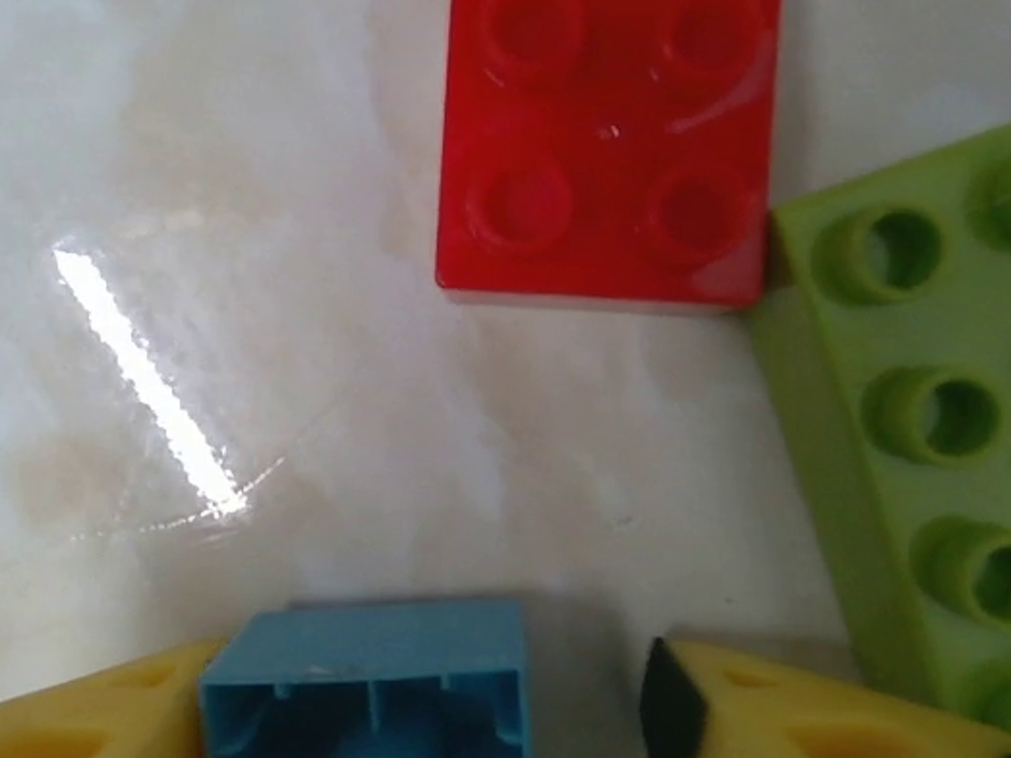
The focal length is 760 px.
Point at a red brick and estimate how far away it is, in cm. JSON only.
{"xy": [607, 109], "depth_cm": 7.2}
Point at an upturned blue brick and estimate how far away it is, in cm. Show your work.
Location: (366, 729)
Edge pixels: (203, 721), (530, 721)
Apparent span = 530 - 203 = 327 px
Physical span ~ 3.3 cm
Depth = focal length * physical span / apparent span = 760 * 3.3 / 327 = 7.7 cm
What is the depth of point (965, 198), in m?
0.072
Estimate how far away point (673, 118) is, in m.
0.072
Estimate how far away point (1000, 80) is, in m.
0.089
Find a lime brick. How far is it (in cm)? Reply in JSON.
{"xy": [928, 461], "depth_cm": 7.1}
